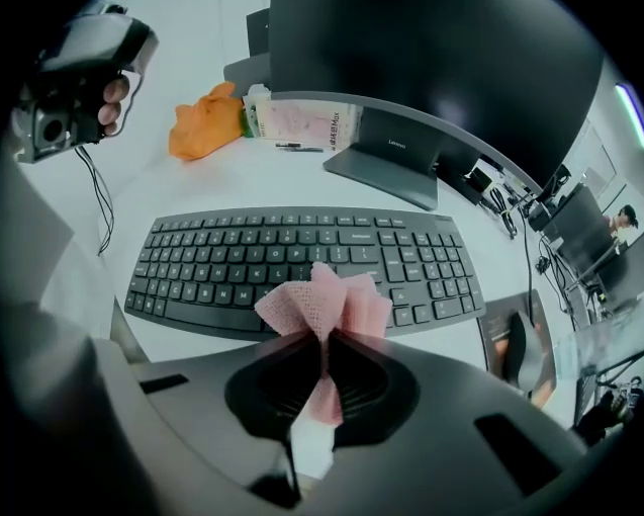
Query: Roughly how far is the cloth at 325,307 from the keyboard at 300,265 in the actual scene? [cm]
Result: 4.7 cm
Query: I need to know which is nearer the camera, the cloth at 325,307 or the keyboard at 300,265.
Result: The cloth
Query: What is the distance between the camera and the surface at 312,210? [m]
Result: 0.161 m
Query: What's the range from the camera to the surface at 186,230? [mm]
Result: 148 mm
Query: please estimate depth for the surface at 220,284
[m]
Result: 0.123 m
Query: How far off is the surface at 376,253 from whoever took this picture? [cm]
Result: 13.9 cm
